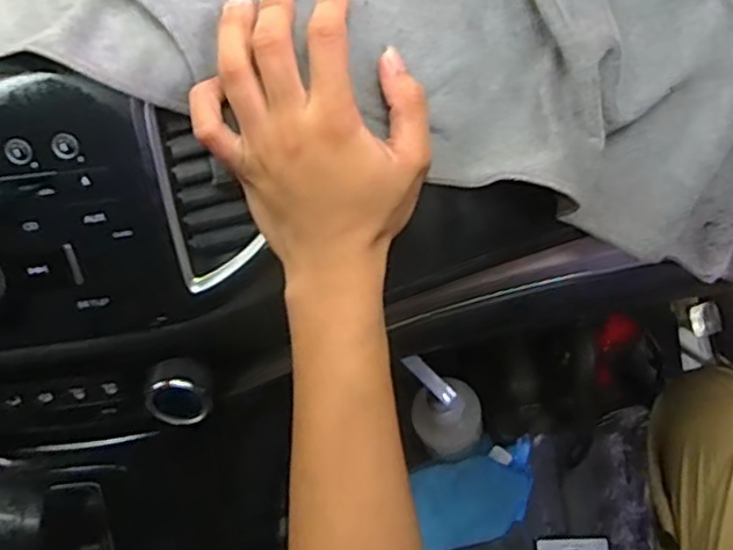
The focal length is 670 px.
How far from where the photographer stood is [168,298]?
39.9 centimetres

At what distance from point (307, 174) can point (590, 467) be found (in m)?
0.76

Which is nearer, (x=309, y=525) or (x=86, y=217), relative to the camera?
(x=309, y=525)

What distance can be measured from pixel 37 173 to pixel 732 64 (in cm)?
36.8

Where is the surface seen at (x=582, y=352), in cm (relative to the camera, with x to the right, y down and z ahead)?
(26.5, 9.4, 80.8)

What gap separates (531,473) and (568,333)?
8.96 inches

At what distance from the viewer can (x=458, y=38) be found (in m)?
0.34

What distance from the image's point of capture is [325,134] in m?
0.33

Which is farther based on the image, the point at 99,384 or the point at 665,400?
the point at 665,400

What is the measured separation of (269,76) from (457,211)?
12.9 cm

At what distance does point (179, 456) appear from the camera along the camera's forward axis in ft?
1.69

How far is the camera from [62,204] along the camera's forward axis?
364 mm

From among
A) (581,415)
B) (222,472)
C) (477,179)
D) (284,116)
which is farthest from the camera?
(581,415)

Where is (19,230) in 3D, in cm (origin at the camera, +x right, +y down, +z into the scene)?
(-18.3, -2.4, 37.1)

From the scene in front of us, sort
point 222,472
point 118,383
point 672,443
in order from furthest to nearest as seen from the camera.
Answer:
1. point 672,443
2. point 222,472
3. point 118,383

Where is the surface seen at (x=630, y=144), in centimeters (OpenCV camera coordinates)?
(14.8, -7.3, 36.5)

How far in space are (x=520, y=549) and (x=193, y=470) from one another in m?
0.55

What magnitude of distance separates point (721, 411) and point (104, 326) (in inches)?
22.21

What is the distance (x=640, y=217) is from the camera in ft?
1.23

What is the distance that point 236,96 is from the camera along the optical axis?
0.33m

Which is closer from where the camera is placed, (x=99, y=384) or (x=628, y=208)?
(x=628, y=208)

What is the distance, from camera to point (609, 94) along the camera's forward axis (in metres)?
0.34

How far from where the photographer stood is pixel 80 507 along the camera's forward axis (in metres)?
0.49
